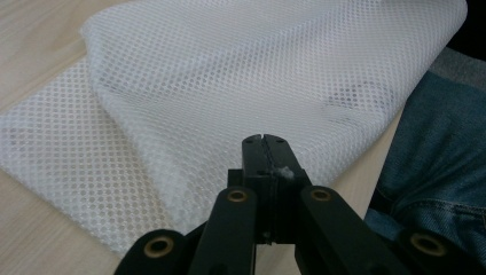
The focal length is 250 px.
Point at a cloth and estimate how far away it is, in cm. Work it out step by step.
Location: (204, 72)
Edge pixels: (5, 168), (464, 12)
Apparent size = √((464 - 5)² + (168 - 12)²) = 485 px
Physical size ≈ 34.9 cm
Depth = focal length · physical size / apparent size = 250 · 34.9 / 485 = 18.0 cm
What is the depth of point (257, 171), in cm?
8.2
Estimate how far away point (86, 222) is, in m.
0.129
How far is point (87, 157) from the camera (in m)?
0.146
